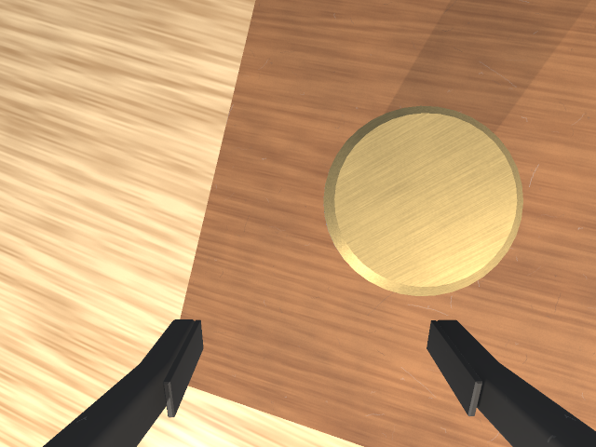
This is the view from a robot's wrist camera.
Prompt: Is point (172, 118) less than 12cm from the camera? True or false?
Response: false

Prompt: How much distance separates the camera from the can @ (423, 200), in centimeters?
Response: 10.0cm

Prompt: I'd like to know the distance between point (85, 171) and the can @ (423, 200). (in centimeters)
Response: 27.5cm

